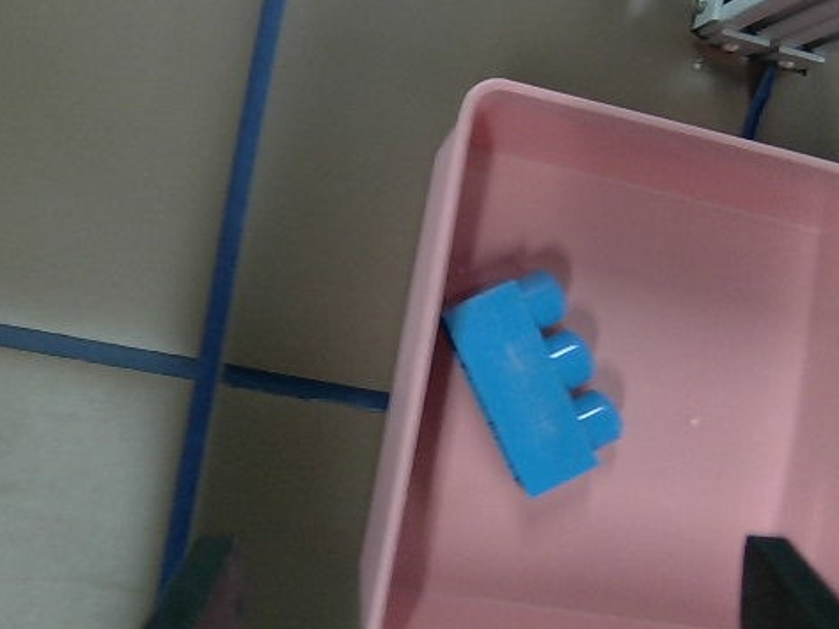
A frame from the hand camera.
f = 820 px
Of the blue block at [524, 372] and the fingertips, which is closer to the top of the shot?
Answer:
the blue block at [524, 372]
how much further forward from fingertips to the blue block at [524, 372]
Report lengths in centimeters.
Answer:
22.1 cm
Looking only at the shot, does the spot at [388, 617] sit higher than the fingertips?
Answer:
no
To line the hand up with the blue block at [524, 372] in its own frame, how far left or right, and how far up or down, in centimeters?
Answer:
right: 3.0 cm; down: 2.2 cm
